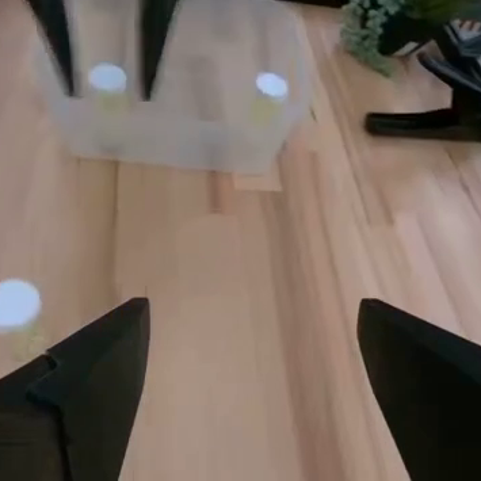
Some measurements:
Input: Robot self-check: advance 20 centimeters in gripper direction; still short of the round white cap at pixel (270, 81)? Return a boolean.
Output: True
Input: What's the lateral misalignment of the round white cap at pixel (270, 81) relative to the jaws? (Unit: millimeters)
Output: Right 30 millimeters.
